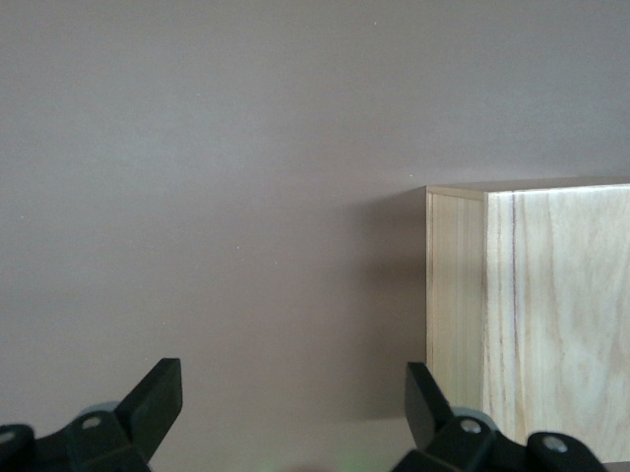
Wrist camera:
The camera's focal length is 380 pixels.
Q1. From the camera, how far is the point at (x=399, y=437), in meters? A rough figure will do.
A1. The depth is 0.69 m.

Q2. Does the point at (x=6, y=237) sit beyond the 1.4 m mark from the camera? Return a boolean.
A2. False

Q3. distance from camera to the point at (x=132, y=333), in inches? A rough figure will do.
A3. I'd say 25 in.

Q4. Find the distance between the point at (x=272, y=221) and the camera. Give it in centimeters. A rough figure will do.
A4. 61 cm from the camera.

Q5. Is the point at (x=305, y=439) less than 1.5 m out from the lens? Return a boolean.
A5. True

